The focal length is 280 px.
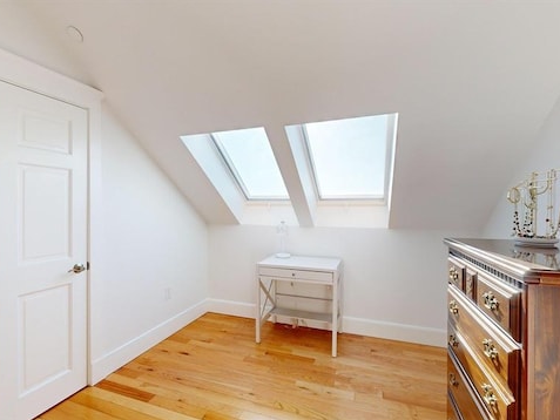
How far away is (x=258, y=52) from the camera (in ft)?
4.98

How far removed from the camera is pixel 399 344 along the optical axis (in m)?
2.63

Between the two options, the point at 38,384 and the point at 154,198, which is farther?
the point at 154,198

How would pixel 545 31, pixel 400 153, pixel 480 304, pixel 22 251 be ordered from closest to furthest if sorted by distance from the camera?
pixel 480 304 → pixel 545 31 → pixel 22 251 → pixel 400 153

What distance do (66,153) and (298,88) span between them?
5.11 ft

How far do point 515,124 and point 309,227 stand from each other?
1.82 meters

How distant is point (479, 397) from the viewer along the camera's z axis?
1040 millimetres

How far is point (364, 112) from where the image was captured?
1802 mm

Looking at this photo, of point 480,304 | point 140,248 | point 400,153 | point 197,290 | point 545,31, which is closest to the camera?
point 480,304

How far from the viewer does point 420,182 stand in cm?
217

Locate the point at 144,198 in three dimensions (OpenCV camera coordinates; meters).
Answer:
(-1.20, -0.10, 2.39)

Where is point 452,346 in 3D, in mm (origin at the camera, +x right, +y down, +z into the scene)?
(819, 653, 1349)

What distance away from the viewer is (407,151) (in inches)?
77.1

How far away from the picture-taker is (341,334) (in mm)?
2802

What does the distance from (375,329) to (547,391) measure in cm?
213

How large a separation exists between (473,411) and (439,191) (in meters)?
1.55

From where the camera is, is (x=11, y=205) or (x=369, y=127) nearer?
(x=11, y=205)

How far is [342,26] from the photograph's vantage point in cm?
135

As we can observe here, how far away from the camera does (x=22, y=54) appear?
5.06ft

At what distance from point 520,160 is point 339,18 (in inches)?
58.5

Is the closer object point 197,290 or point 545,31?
point 545,31

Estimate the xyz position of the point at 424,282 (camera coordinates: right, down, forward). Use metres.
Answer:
(1.34, 0.68, 2.63)

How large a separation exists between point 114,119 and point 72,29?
2.03 feet
